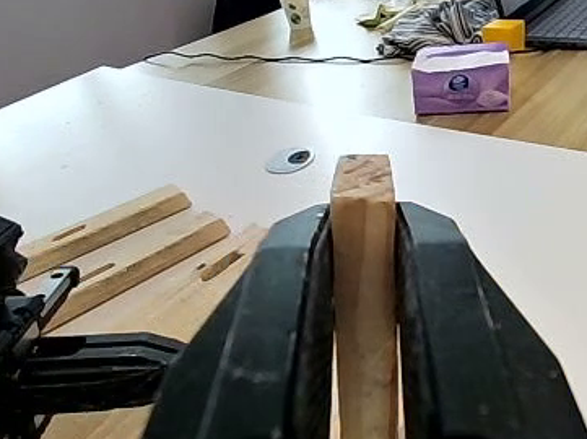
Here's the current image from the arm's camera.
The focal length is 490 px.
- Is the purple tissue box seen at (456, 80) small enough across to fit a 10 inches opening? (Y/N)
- Y
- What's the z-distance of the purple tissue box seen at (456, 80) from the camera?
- 24.0 inches
